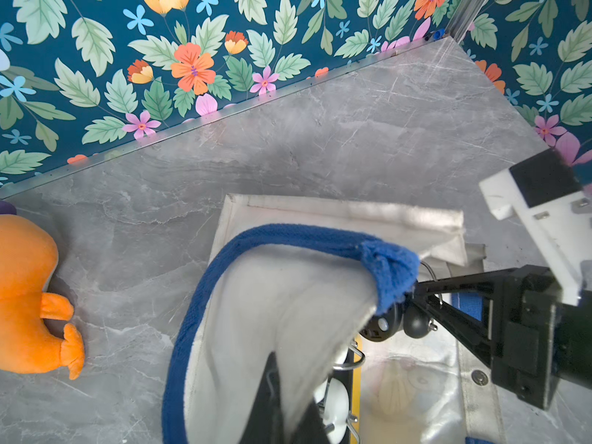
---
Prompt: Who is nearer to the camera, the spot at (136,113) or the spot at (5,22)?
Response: The spot at (5,22)

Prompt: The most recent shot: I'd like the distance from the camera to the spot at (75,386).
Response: 31.4 cm

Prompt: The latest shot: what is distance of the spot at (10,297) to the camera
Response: 29.2 cm

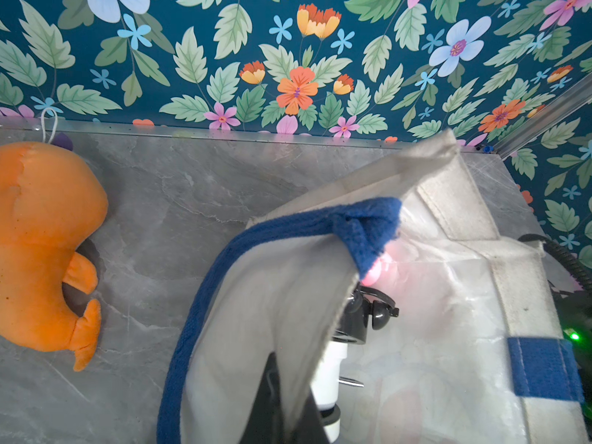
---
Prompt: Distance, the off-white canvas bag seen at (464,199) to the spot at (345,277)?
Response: 18.9 cm

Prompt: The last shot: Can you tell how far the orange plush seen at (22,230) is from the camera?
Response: 22.6 cm

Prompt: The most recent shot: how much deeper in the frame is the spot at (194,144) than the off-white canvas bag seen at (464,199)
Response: 19.3 cm

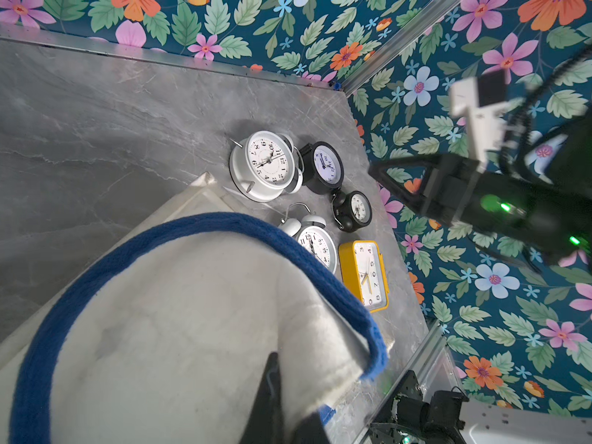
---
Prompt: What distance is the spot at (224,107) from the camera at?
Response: 46.6 cm

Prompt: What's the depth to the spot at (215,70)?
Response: 47.7 cm

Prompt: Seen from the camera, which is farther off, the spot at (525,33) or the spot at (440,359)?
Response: The spot at (440,359)

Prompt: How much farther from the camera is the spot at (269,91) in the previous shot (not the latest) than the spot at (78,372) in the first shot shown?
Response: 10.6 cm

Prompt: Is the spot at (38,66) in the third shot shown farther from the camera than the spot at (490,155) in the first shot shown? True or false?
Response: False

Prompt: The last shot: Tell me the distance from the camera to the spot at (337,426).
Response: 44.4 cm

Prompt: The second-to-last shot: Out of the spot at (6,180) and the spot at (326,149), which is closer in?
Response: The spot at (6,180)

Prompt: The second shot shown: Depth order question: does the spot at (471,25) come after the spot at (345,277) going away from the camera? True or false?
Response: True

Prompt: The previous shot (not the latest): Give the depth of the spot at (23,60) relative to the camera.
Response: 30.8 cm

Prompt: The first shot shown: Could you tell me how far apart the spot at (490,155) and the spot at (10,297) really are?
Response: 75.6 cm

